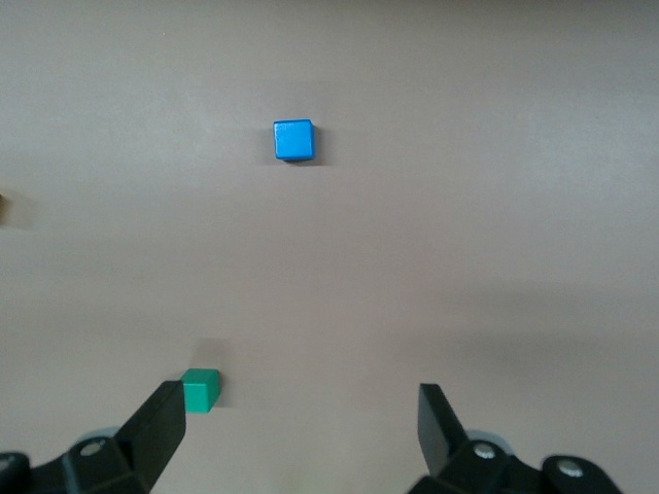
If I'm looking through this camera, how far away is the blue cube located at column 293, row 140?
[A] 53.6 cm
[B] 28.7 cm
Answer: A
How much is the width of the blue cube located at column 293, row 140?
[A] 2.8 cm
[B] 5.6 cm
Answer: B
